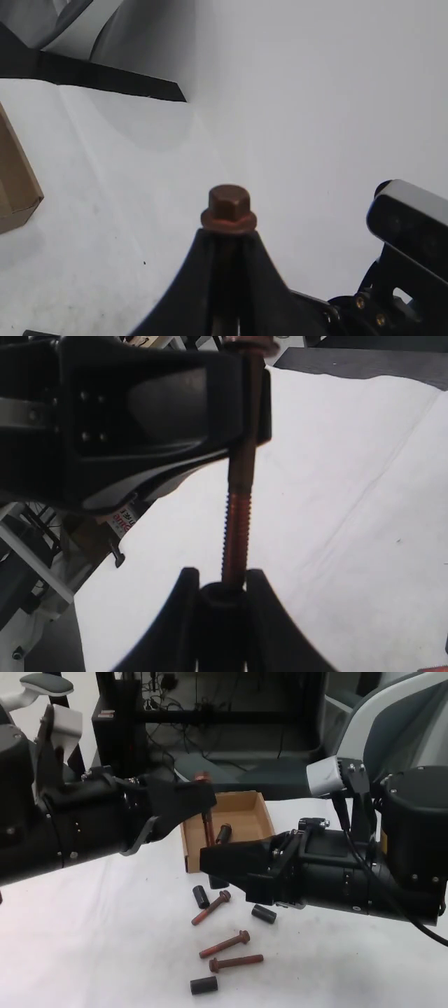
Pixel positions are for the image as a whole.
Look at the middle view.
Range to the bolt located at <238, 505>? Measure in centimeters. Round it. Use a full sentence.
The estimated depth of the bolt located at <238, 505> from the camera is 10 centimeters.
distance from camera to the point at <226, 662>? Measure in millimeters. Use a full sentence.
Seen from the camera, the point at <226, 662> lies at a depth of 99 millimeters.
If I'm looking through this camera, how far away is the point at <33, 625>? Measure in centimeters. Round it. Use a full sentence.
The camera sees the point at <33, 625> at a depth of 77 centimeters.
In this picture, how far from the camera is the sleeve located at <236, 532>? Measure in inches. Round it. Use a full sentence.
The estimated depth of the sleeve located at <236, 532> from the camera is 4 inches.
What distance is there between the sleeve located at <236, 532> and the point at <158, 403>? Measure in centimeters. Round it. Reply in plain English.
Straight-line distance, the sleeve located at <236, 532> to the point at <158, 403>: 4 centimeters.
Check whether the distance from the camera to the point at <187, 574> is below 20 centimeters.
Yes.
